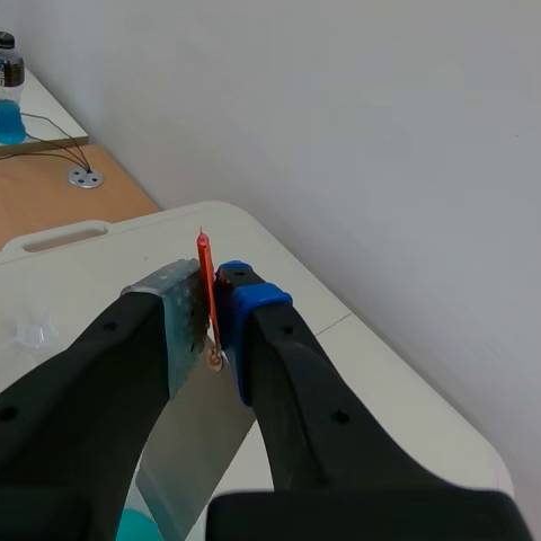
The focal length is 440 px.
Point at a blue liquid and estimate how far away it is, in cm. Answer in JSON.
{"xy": [6, 126], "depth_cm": 95.3}
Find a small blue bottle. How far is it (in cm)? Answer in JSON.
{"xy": [3, 61], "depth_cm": 84.6}
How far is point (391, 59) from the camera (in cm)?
54.0
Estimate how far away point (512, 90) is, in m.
0.46
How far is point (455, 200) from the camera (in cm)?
54.0
